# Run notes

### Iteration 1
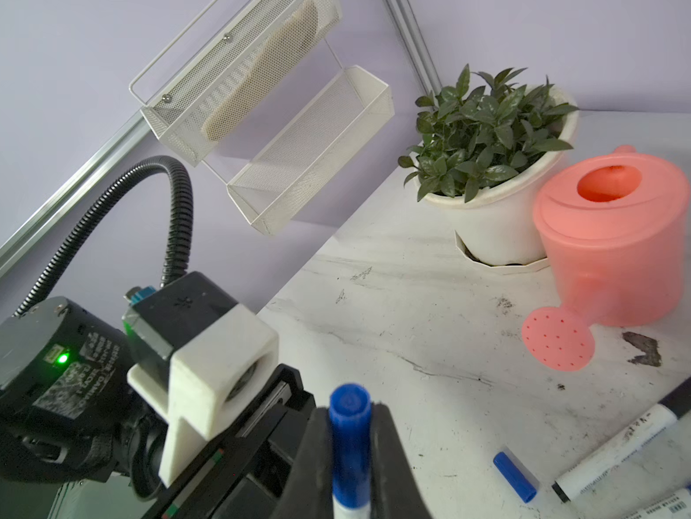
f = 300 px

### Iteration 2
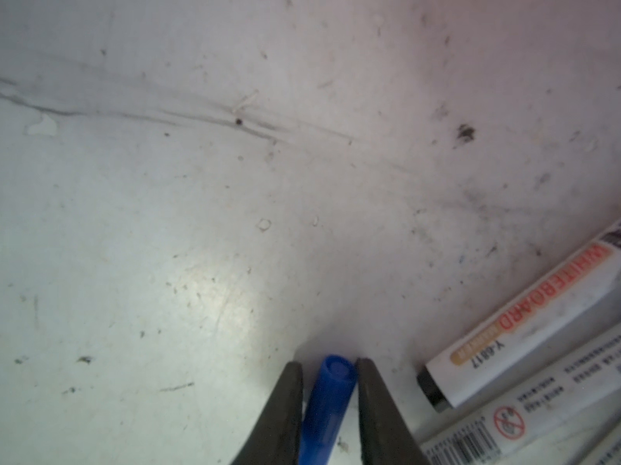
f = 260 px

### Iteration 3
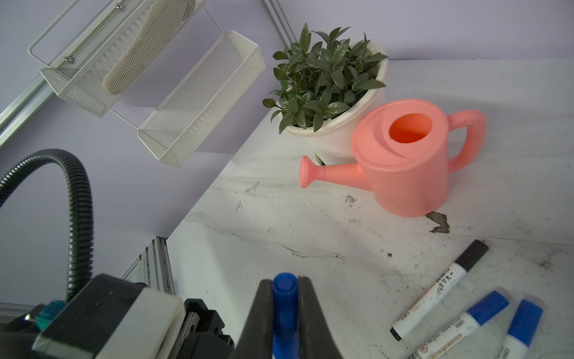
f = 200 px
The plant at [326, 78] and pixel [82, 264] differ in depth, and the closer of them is pixel [82, 264].
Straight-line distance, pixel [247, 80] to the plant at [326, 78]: 30.1 cm.
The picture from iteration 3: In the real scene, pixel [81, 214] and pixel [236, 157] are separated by 50.9 cm, point to point.
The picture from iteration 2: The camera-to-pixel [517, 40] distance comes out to 7.6 cm.
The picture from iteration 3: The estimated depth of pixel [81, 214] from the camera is 11.8 cm.
